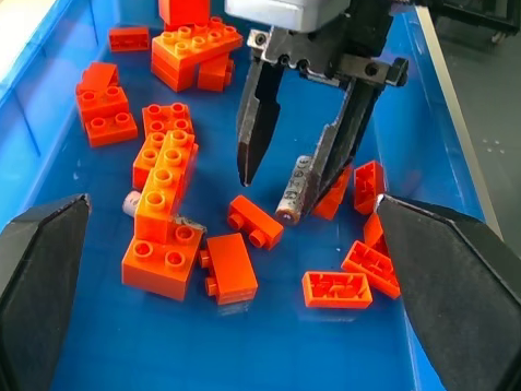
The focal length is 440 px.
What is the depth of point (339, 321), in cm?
20.2
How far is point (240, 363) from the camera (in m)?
0.19
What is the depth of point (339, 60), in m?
0.19
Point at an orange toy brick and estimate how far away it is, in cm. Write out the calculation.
Position in the image: (232, 282)
Edges: (221, 236), (235, 302)
Size in pixels = √((235 - 221)² + (302 - 236)²) = 67 px
Physical size ≈ 3.1 cm
Distance = focal length · physical size / size in pixels = 440 · 3.1 / 67 = 20.4 cm
